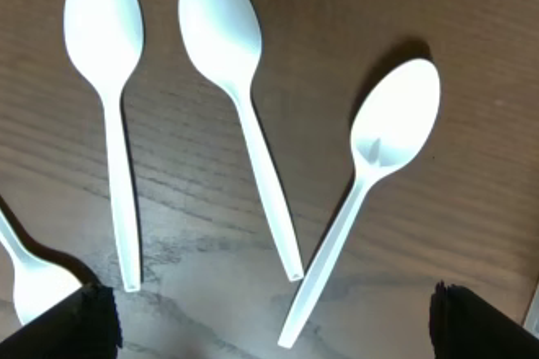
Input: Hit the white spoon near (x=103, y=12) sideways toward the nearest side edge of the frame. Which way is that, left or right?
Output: left
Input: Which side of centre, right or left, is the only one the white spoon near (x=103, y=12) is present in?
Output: left
